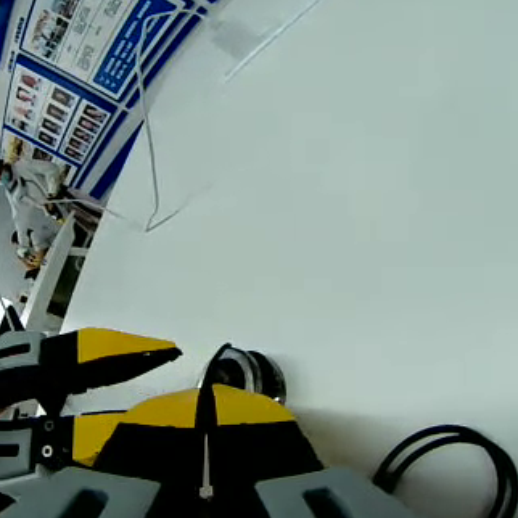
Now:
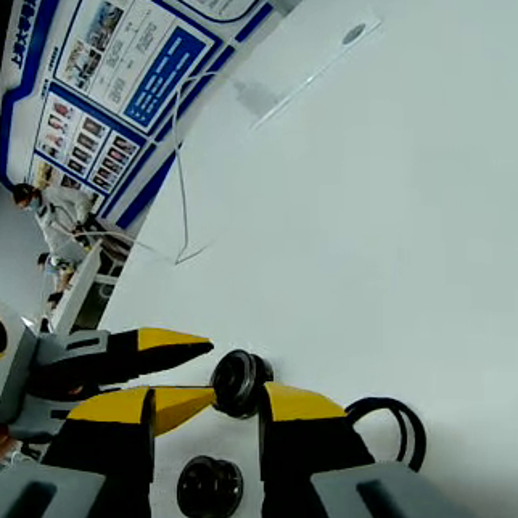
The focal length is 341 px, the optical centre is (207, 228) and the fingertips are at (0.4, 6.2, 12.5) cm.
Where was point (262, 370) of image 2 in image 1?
[269, 370]
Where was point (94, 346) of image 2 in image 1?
[24, 355]
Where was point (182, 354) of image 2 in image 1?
[139, 364]
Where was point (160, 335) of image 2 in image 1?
[106, 339]
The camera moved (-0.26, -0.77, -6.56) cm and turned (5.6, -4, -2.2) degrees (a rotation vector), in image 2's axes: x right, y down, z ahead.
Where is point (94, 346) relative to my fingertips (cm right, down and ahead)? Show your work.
Match in image 1: (24, 355)
Lens distortion: too large to triangulate
Depth by eye ≈ 21.3 cm
Right of the camera ≈ -7.7 cm
Down from the camera ≈ 8.1 cm
Offset = (right, down, depth) − fingertips = (-7.7, 8.1, 21.3) − (0.4, 6.2, 12.5) = (-8.1, 1.9, 8.8) cm
Between the fingers? no
